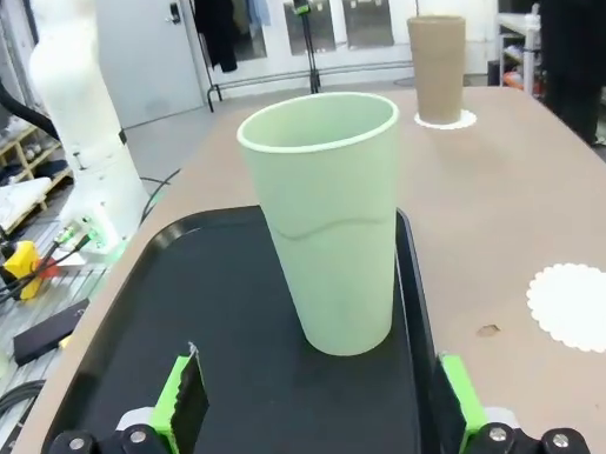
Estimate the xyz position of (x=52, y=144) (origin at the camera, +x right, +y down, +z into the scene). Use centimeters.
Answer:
(-197.4, -67.5, 293.7)

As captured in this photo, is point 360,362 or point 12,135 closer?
point 360,362

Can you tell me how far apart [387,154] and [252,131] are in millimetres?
78

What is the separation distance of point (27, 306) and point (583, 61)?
2196 mm

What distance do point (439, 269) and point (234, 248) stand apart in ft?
0.626

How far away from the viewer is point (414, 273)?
12.60 inches

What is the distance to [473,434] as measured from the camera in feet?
0.293

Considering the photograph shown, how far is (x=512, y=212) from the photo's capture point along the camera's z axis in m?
0.393

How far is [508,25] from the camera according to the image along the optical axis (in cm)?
261.4

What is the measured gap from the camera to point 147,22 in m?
3.517

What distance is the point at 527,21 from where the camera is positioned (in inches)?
93.91

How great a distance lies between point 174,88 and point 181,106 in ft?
0.637

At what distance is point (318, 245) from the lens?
22.1cm

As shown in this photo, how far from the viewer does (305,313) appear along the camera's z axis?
10.61 inches

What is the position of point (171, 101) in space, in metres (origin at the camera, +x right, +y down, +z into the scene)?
(-1.291, -1.238, 3.951)

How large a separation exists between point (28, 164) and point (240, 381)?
10.290 feet

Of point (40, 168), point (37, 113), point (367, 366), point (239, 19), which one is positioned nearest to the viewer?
point (367, 366)

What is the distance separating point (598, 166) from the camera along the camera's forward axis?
44.6 cm

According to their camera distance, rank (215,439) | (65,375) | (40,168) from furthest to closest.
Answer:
1. (40,168)
2. (65,375)
3. (215,439)

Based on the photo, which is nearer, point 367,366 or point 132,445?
point 132,445

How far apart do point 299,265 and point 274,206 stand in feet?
0.133

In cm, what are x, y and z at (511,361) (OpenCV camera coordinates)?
(14.0, 8.9, 25.3)

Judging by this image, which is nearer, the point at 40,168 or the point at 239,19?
the point at 40,168
